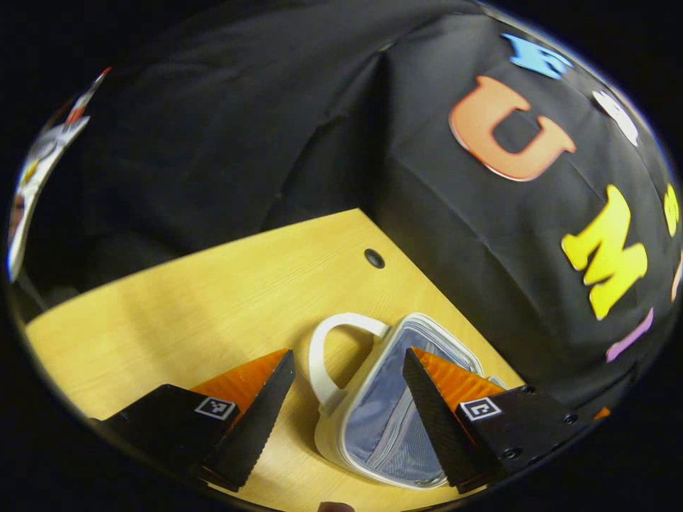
The table located at (208,299) sits 22.8cm from the camera.
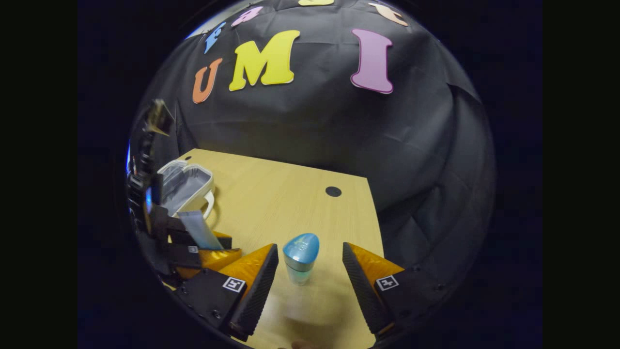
Point (197,216) sits 14.9cm from the camera.
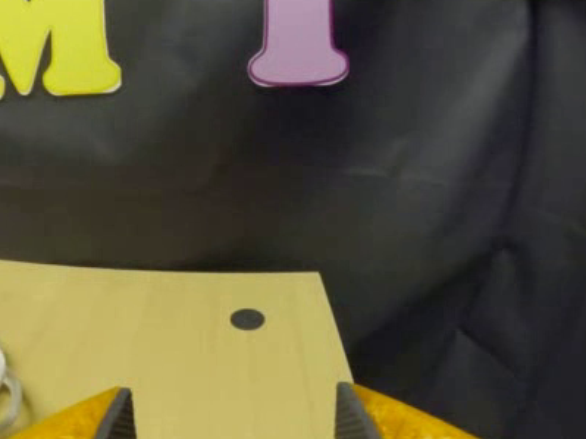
Point (479,102) sits 81.0cm from the camera.
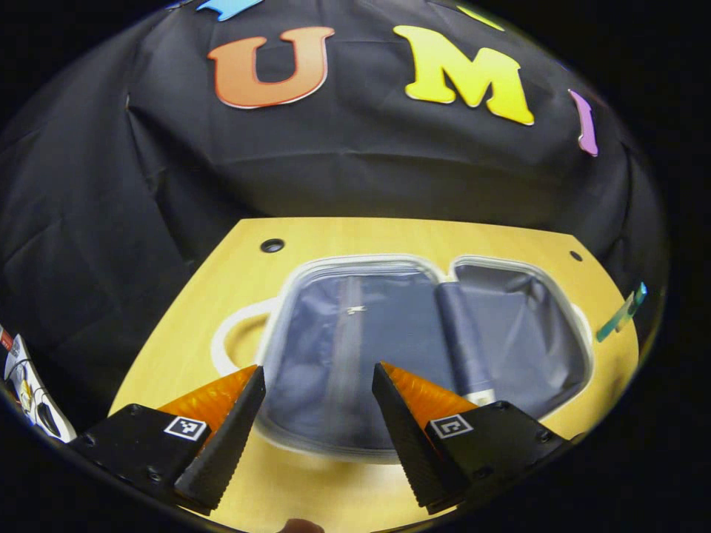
Point (184,326) sits 30.5cm from the camera.
